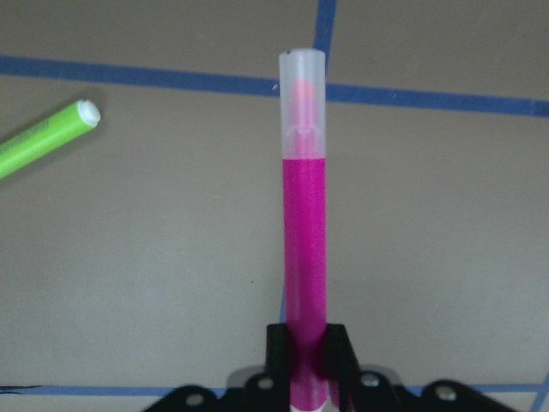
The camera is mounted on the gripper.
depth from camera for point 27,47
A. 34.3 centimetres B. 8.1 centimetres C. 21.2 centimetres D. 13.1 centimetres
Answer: C
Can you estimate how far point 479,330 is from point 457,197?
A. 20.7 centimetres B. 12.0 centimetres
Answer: B
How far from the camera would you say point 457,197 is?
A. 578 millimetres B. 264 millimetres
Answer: B
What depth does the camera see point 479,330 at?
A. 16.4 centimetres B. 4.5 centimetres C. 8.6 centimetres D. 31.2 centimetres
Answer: D
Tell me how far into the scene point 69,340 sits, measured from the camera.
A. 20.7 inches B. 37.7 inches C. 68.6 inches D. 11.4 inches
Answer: D
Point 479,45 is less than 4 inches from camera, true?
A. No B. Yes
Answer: A
